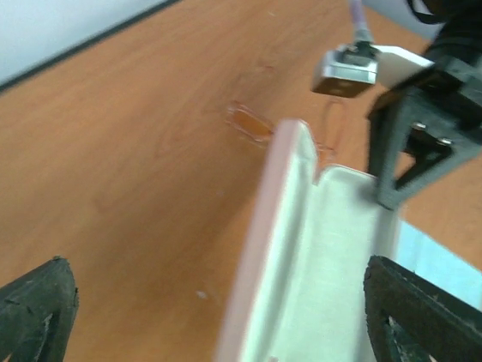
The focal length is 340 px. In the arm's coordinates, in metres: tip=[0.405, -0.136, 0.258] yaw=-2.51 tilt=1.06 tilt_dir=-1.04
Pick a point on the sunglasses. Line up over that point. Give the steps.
Sunglasses: at (250, 122)
Spot straight below the gripper: (168, 358)
Gap right in the image ≈ 0.090 m
Gap up in the image ≈ 0.286 m
Image right, in the arm's axes = (cos(yaw), sin(yaw)) = (cos(-2.51), sin(-2.51)) = (-0.807, -0.590)
Image up, in the arm's axes = (-sin(yaw), cos(yaw)) = (0.590, -0.807)
Move = gap right × image right + gap up × image up = 0.090 × (-0.807, -0.590) + 0.286 × (0.590, -0.807) = (0.096, -0.284) m
Goal = tip + move = (0.405, -0.136) + (0.096, -0.284) = (0.501, -0.420) m
Distance to move = √(0.096² + (-0.284)²) = 0.300 m
Lined up before moving (within 0.02 m)? 0.300 ≥ 0.02, so no
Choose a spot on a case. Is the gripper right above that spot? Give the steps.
Case: at (310, 250)
Spot straight below the gripper: (168, 358)
Gap right in the image ≈ 0.085 m
Gap up in the image ≈ 0.055 m
Image right, in the arm's axes = (cos(yaw), sin(yaw)) = (cos(-2.51), sin(-2.51)) = (-0.807, -0.590)
Image up, in the arm's axes = (-sin(yaw), cos(yaw)) = (0.590, -0.807)
Move = gap right × image right + gap up × image up = 0.085 × (-0.807, -0.590) + 0.055 × (0.590, -0.807) = (-0.036, -0.095) m
Goal = tip + move = (0.405, -0.136) + (-0.036, -0.095) = (0.369, -0.231) m
Distance to move = √((-0.036)² + (-0.095)²) = 0.102 m
Lined up (within 0.02 m)? 0.102 ≥ 0.02, so no
